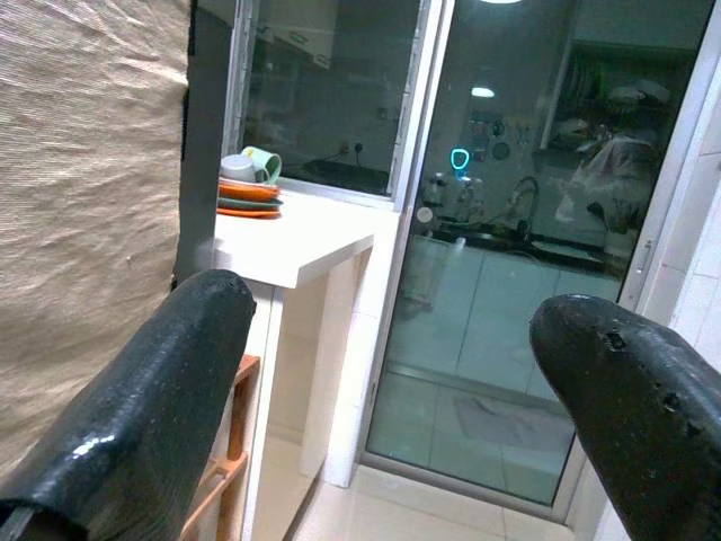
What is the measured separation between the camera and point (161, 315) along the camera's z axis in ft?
0.25

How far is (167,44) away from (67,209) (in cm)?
17.0

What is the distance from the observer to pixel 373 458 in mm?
1346

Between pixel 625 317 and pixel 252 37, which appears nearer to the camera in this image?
pixel 625 317

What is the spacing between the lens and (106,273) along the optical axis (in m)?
0.37

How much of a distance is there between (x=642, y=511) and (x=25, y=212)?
35.1cm

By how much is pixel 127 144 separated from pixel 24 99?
8.8 centimetres

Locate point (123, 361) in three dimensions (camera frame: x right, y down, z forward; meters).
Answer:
(-0.033, 0.013, 0.064)

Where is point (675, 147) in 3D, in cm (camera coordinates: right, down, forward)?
(67.5, -25.1, 93.6)

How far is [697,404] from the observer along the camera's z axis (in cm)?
6.1

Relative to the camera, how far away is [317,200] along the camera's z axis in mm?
1178

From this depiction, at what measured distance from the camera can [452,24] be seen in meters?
1.08

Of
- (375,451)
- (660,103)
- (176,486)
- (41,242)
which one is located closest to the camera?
(176,486)

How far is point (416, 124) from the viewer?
1059mm

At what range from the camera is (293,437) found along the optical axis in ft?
2.92

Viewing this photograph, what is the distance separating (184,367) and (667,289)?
44.29 inches

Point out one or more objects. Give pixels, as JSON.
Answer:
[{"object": "white counter", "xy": [287, 241]}]

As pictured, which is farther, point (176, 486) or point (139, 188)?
point (139, 188)
